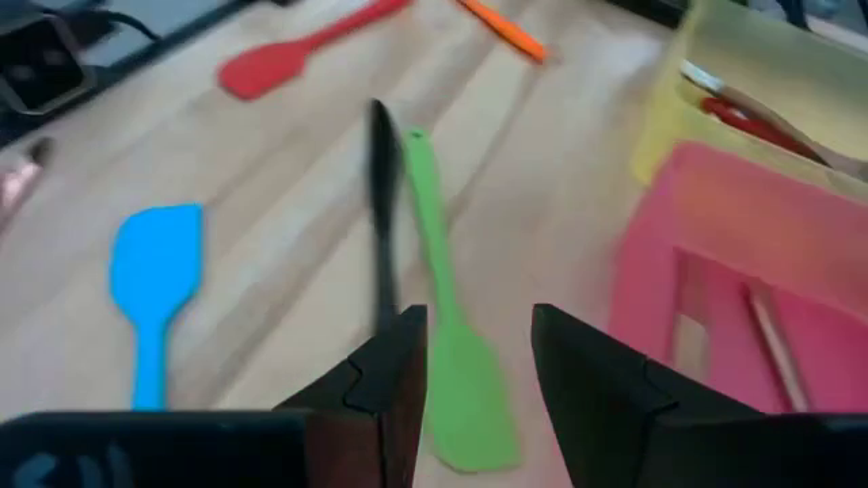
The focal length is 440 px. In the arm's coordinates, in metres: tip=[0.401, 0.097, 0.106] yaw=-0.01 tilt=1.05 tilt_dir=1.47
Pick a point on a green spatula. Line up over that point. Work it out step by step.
Green spatula: at (468, 415)
Going straight down, the gripper lands at: (421, 439)
Gap right in the image ~ 0.021 m
Gap up in the image ~ 0.011 m
Image right, in the arm's axes = (cos(yaw), sin(yaw)) = (cos(-0.01), sin(-0.01)) = (1.000, -0.010)
Image up, in the arm's axes = (-sin(yaw), cos(yaw)) = (0.010, 1.000)
Move = gap right * image right + gap up * image up = 0.021 * (1.000, -0.010) + 0.011 * (0.010, 1.000) = (0.021, 0.011) m
New position = tip + move = (0.401, 0.097) + (0.021, 0.011) = (0.422, 0.108) m
Length of the move = sqrt(0.021**2 + 0.011**2) = 0.024 m
Lined up before moving (within 0.02 m)? 0.024 >= 0.02, so no
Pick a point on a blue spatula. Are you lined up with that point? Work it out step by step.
Blue spatula: at (155, 271)
Going straight down, the gripper lands at: (421, 439)
Gap right in the image ~ -0.130 m
Gap up in the image ~ 0.067 m
Image right, in the arm's axes = (cos(yaw), sin(yaw)) = (cos(-0.01), sin(-0.01)) = (1.000, -0.010)
Image up, in the arm's axes = (-sin(yaw), cos(yaw)) = (0.010, 1.000)
Move = gap right * image right + gap up * image up = -0.130 * (1.000, -0.010) + 0.067 * (0.010, 1.000) = (-0.129, 0.068) m
New position = tip + move = (0.401, 0.097) + (-0.129, 0.068) = (0.272, 0.165) m
Length of the move = sqrt((-0.129)**2 + 0.068**2) = 0.146 m
Lined up (within 0.02 m)? 0.146 >= 0.02, so no
